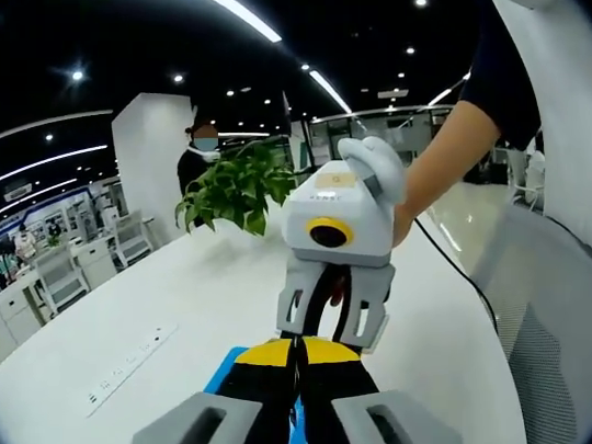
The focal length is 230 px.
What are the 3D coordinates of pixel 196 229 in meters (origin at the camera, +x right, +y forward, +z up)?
(-0.568, 1.241, -0.039)

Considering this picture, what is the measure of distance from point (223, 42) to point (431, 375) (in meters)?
3.594

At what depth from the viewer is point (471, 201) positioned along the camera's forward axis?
3.313 metres

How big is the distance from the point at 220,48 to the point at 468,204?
4.636 meters

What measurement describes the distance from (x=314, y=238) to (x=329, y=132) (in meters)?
5.900

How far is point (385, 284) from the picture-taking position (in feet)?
0.499

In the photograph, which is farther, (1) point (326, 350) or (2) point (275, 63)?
(2) point (275, 63)

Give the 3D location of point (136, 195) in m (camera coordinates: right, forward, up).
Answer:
(-2.399, 2.877, 0.429)

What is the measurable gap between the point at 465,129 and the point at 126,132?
3.950 metres

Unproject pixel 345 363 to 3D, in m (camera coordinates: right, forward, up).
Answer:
(0.019, 0.075, -0.054)

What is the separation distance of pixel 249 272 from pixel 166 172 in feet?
9.621

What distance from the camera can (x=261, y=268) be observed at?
0.610 meters

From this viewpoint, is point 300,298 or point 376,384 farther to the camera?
point 376,384

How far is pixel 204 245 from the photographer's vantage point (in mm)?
926

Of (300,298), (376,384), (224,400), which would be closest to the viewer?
(224,400)

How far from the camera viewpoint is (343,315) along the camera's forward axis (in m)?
0.152

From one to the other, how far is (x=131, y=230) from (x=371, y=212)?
2936 mm

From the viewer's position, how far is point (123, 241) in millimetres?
2134

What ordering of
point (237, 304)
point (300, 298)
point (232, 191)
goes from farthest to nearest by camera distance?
point (232, 191) > point (237, 304) > point (300, 298)

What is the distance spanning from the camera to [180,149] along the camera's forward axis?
3.104 meters

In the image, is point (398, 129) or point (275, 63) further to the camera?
point (398, 129)

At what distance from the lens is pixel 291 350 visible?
9.6cm

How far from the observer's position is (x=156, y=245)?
8.606 feet
